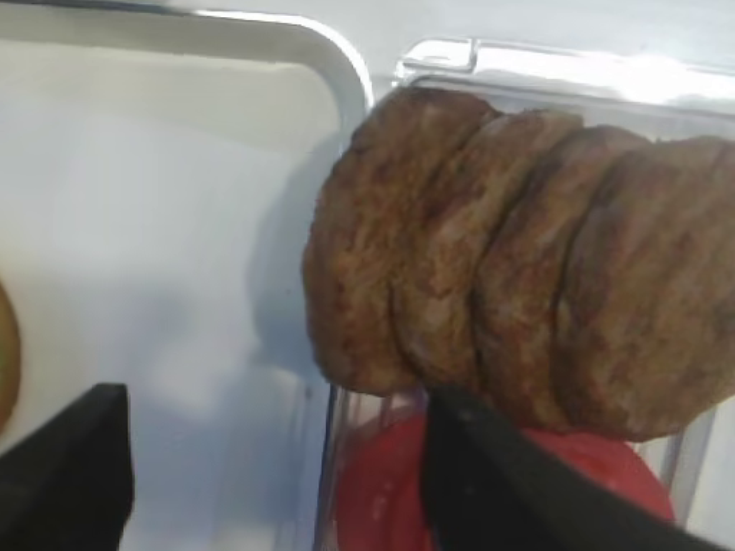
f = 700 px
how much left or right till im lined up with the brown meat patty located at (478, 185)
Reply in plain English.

Seen from the wrist camera, the brown meat patty located at (478, 185) is offset from the fingertips by 0.053 m to the right.

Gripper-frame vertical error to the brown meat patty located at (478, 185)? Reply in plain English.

The up/down offset of the brown meat patty located at (478, 185) from the tool axis, in the tool frame, is 0.026 m up.

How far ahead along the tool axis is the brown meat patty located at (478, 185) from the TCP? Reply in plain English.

To be level with the brown meat patty located at (478, 185), the gripper must still advance 0.077 m.

